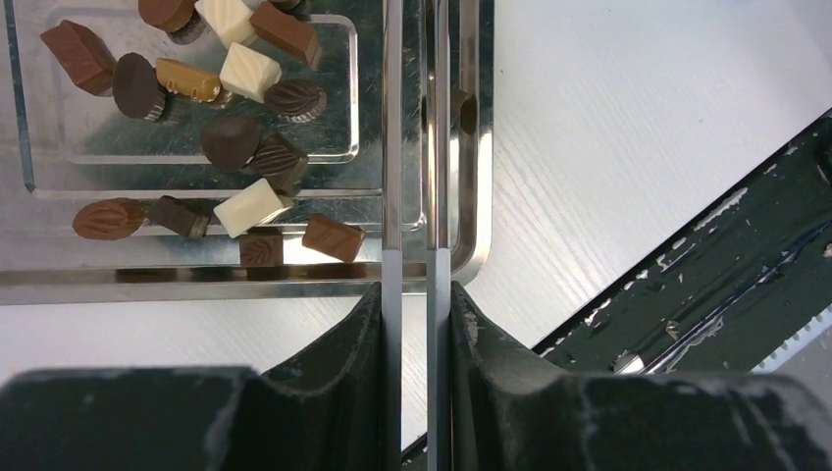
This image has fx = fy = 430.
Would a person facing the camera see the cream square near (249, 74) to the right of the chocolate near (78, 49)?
no
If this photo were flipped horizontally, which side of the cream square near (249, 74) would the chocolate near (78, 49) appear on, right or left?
right
